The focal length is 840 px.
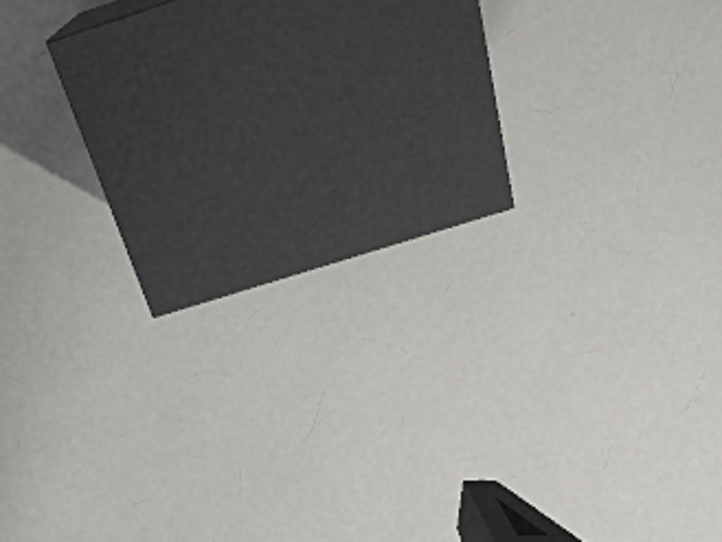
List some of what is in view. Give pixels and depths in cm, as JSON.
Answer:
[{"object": "box", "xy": [290, 106], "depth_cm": 26.3}]

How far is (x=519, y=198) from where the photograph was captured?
38.9 centimetres

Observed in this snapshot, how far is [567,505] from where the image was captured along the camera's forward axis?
461mm

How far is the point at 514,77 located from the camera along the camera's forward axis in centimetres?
36.8

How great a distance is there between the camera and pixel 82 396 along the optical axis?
383 mm

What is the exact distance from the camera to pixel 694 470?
466mm

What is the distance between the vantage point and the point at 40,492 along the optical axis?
0.398 meters

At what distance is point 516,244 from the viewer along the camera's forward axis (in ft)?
1.302

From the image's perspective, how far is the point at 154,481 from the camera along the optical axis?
408 mm
